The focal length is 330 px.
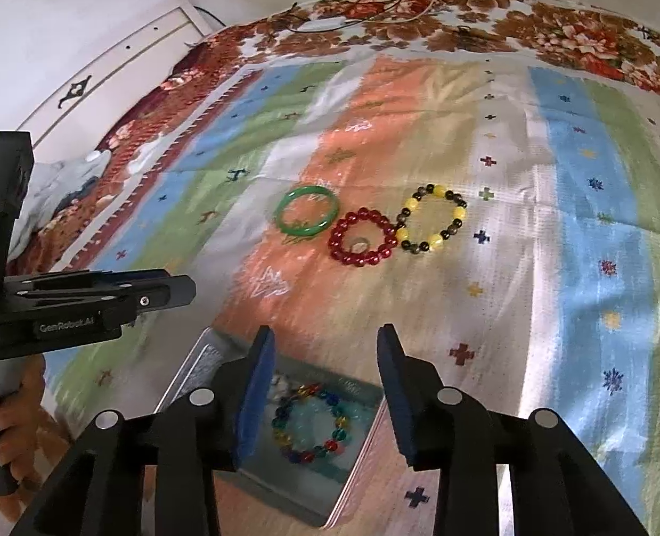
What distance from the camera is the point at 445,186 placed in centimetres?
33.0

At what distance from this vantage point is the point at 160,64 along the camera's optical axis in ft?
2.861

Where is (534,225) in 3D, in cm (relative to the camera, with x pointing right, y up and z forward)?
(20.3, 4.0, 27.8)

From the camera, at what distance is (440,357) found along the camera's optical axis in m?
0.239

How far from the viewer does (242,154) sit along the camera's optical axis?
1.557 feet

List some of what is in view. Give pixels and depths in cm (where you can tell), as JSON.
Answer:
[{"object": "tin", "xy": [204, 362], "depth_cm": 22.4}, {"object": "bright bead bracelet", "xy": [314, 423]}]

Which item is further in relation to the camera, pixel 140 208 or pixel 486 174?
pixel 140 208

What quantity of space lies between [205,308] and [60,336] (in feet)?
0.725

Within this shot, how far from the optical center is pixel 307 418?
231 millimetres

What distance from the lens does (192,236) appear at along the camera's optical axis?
15.45 inches

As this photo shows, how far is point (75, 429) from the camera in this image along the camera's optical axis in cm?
25.2

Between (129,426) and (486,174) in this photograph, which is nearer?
(129,426)

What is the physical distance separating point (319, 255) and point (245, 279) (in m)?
0.080

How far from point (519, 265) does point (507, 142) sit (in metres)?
0.185

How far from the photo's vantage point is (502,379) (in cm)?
20.9

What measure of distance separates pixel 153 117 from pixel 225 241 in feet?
1.982

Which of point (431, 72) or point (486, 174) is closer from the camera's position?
point (486, 174)

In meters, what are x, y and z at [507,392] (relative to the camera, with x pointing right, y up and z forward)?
(0.129, -0.091, 0.201)
